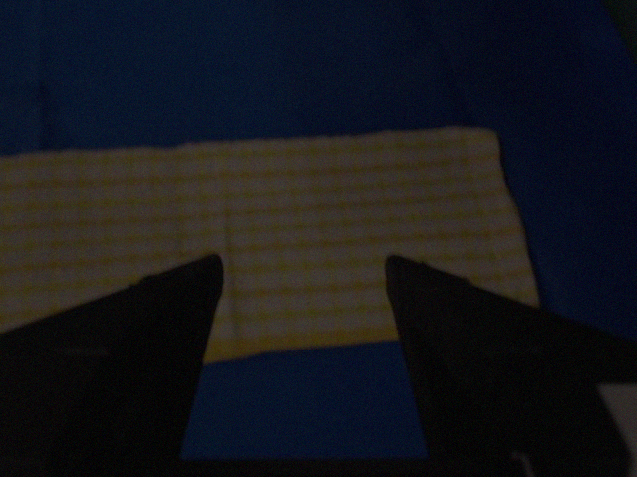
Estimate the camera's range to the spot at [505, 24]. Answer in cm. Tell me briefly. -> Somewhere near 46.6 cm.
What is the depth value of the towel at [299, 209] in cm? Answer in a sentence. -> It's roughly 38.7 cm from the lens.
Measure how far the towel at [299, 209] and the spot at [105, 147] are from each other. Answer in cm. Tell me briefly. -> About 13.1 cm apart.
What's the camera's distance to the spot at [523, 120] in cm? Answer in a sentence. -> It's roughly 42.3 cm from the lens.
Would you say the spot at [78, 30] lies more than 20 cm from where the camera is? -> yes
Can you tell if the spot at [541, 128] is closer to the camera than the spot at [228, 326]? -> no
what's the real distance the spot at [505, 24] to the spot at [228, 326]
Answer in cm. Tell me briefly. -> About 29.9 cm.
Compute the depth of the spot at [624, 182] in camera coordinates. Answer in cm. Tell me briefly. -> Roughly 39.8 cm from the viewpoint.
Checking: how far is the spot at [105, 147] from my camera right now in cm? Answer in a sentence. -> Its depth is about 40.8 cm.
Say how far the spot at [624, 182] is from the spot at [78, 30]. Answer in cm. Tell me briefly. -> ~38.2 cm
